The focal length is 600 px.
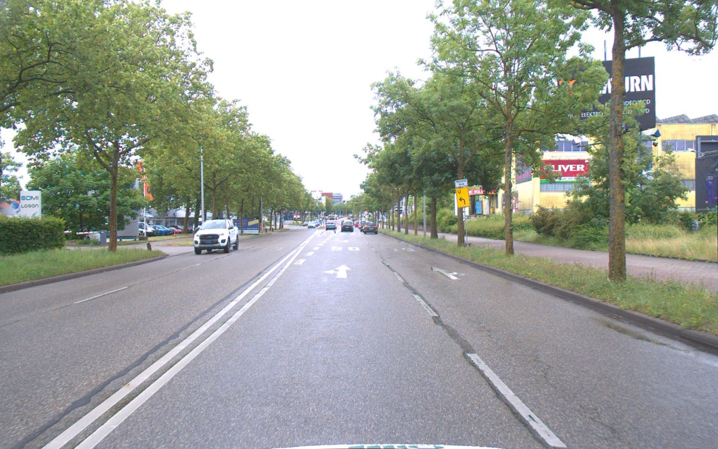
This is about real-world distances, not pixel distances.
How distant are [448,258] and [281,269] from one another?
9.96 meters

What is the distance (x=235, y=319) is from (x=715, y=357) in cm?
667

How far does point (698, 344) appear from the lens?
8207mm

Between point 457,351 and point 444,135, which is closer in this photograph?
point 457,351

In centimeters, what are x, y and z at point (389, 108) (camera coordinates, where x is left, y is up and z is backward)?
(-113, 497, -2814)

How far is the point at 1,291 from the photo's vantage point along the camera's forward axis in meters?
15.7

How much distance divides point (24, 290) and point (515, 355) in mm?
14121

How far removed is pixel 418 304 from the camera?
11622mm

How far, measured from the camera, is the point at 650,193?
27.5 metres

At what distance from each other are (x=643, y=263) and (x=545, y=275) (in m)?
5.87

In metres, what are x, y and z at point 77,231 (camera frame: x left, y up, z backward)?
(20.25, -0.70, -42.58)

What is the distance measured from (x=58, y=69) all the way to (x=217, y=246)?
16427mm

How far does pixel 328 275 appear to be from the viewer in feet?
57.7

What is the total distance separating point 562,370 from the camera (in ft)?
21.3

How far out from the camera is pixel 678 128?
233 feet

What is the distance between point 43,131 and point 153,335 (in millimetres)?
22700

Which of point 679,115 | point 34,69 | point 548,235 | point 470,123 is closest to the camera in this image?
point 34,69

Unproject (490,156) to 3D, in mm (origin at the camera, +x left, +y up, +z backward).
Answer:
(-6395, 3149, -30813)

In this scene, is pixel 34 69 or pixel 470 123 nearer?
pixel 34 69

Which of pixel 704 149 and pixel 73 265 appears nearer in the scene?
pixel 73 265

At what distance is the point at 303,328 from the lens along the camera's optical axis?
8.74m

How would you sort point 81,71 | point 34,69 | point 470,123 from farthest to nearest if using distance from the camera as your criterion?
point 470,123
point 34,69
point 81,71

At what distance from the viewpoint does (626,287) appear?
38.6 feet
